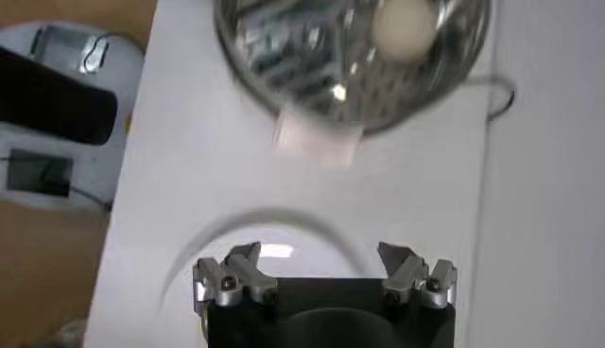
> Farther one, point (301, 26) or point (40, 103)?
point (40, 103)
> Farther one, point (521, 82) or point (209, 311)?
point (521, 82)
> Farther one, point (340, 317) or point (524, 201)?
point (524, 201)
> Could you tell me how far apart point (354, 223) and point (209, 311) really are?
38.8 cm
